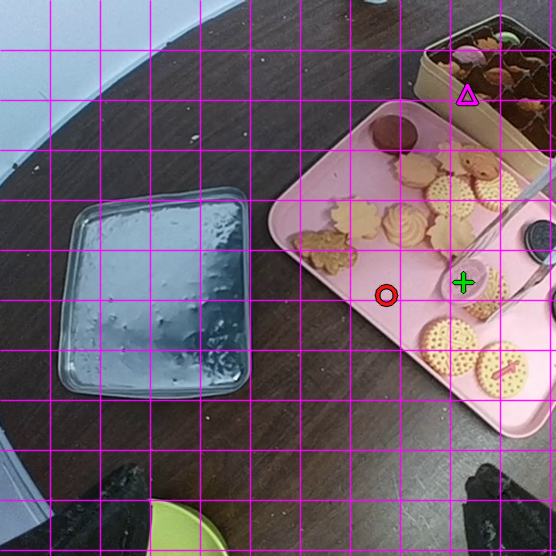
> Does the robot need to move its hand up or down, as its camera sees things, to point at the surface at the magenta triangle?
up
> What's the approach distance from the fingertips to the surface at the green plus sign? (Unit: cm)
23.4
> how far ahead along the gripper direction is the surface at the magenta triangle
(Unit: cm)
31.7
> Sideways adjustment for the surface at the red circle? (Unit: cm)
right by 6.6
